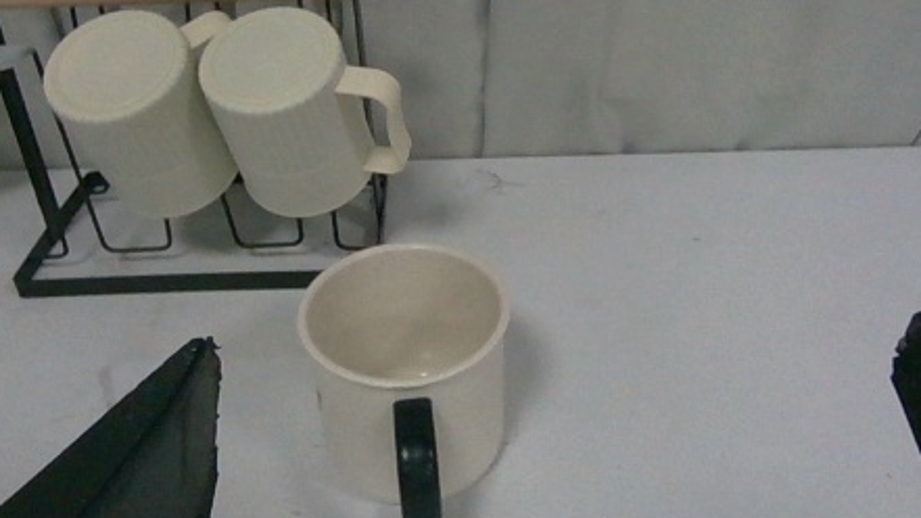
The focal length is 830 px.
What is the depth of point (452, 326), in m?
0.423
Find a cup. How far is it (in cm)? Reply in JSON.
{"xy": [402, 328], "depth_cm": 43.5}
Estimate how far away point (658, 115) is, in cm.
63.0
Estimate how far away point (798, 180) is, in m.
0.616
